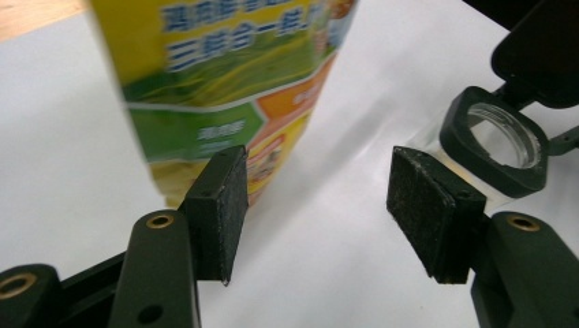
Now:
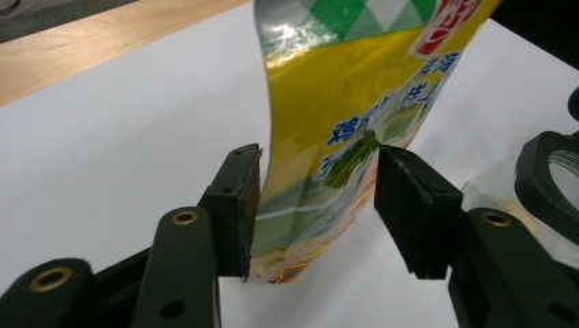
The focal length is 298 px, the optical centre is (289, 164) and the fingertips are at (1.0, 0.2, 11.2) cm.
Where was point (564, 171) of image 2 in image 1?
[482, 121]
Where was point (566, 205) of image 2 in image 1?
[476, 147]
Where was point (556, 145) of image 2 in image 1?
[478, 98]
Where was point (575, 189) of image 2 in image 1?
[491, 135]
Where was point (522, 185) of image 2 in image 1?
[444, 133]
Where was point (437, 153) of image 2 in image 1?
[385, 114]
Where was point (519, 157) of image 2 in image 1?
[447, 112]
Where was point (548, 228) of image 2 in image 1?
[471, 175]
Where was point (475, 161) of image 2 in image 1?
[417, 122]
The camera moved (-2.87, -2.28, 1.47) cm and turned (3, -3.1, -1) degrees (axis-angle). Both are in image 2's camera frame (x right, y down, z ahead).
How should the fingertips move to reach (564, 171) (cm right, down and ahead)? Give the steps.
In image 1: (482, 121)
Lens distortion: small
Without the rotation = (482, 121) rotated by (-3, 3.1, 1) degrees = (505, 139)
Disparity in x = 505 - 564 = -59 px
Pixels from centre = 505 - 289 = 216 px
Depth = (focal length * move right - pixels from centre * move ahead) / disparity = (298 * (-2.87) - 216 * 1.47) / (-59) = (-855.26 - 317.52) / (-59) = -1172.78 / (-59) = 19.9 cm
Right of the camera ≈ 18.6 cm
Down from the camera ≈ 0.5 cm
Offset = (right, down, depth) - fingertips = (18.6, 0.5, 19.9) - (1.0, 0.2, 11.2) = (17.6, 0.3, 8.7) cm
Between the fingers? no
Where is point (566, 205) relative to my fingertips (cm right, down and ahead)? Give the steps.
In image 1: (476, 147)
Lens distortion: small
Without the rotation = (476, 147) rotated by (-3, 3.1, 1) degrees = (499, 166)
Disparity in x = 499 - 566 = -67 px
Pixels from centre = 499 - 289 = 210 px
Depth = (focal length * move right - pixels from centre * move ahead) / disparity = (298 * (-2.87) - 210 * 1.47) / (-67) = (-855.26 - 308.7) / (-67) = -1163.96 / (-67) = 17.4 cm
Right of the camera ≈ 16.4 cm
Down from the camera ≈ 2.4 cm
Offset = (right, down, depth) - fingertips = (16.4, 2.4, 17.4) - (1.0, 0.2, 11.2) = (15.4, 2.2, 6.2) cm
Between the fingers? no
